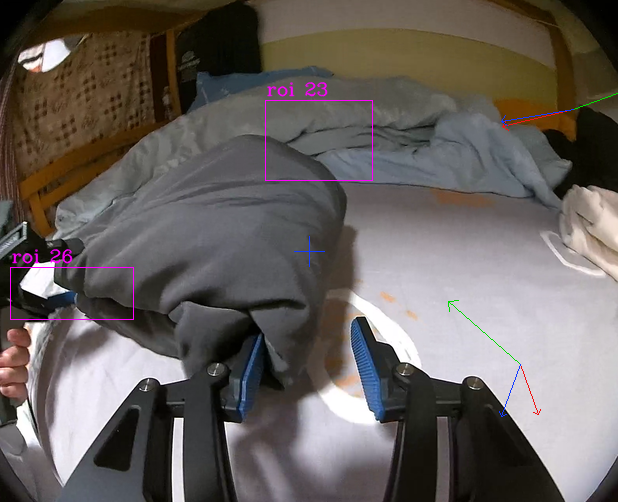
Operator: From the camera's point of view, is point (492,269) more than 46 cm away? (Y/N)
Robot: N
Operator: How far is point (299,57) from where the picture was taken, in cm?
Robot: 81.6
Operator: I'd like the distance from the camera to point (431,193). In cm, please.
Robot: 38.3
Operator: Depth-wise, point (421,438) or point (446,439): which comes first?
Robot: point (421,438)
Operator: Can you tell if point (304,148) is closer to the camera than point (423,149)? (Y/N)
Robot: N
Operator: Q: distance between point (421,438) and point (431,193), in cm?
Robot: 41.9
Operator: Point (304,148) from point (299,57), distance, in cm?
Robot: 64.6
